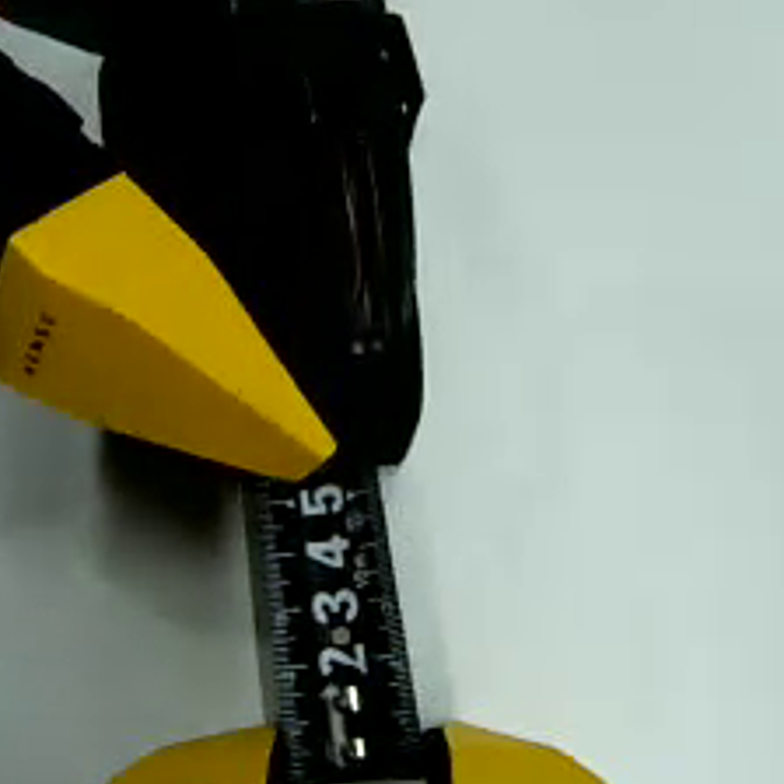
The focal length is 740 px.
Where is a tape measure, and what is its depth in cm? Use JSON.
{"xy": [330, 624], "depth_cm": 10.8}
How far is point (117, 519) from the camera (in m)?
0.145
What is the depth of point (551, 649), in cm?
12.7
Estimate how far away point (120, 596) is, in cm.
13.7
